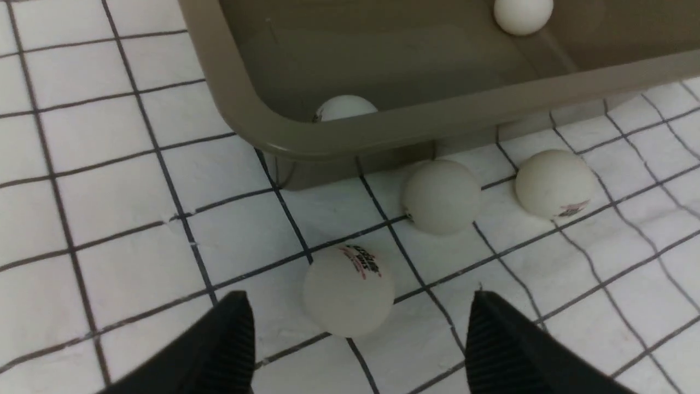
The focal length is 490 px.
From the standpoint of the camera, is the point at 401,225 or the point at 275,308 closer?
the point at 275,308

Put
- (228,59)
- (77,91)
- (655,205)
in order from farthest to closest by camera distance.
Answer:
1. (655,205)
2. (77,91)
3. (228,59)

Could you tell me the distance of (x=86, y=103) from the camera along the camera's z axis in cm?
27.3

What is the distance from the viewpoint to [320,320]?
22.6cm

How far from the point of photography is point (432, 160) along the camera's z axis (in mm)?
306

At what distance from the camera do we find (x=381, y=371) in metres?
0.235

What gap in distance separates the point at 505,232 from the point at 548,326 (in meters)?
0.057

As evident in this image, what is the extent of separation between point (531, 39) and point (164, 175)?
0.965 feet

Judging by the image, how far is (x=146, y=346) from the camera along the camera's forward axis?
0.218 meters

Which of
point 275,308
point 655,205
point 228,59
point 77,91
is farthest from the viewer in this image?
point 655,205

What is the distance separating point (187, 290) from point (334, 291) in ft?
0.234

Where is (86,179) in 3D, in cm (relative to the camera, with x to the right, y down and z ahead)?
(-13.4, -1.2, 25.1)

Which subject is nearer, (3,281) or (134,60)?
(3,281)

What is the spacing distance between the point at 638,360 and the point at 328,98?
23.1 centimetres

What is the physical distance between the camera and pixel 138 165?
262mm

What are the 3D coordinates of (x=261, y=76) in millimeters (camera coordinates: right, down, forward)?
(-55, -77, 300)

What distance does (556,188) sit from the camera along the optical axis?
0.279 metres

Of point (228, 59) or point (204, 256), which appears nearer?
point (228, 59)

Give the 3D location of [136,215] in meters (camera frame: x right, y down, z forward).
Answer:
(-0.107, 0.006, 0.247)

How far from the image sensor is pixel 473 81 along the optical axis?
0.348m

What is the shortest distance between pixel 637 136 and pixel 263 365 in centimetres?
31.7

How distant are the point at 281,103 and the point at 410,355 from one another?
6.29 inches

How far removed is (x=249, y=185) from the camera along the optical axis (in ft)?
0.887
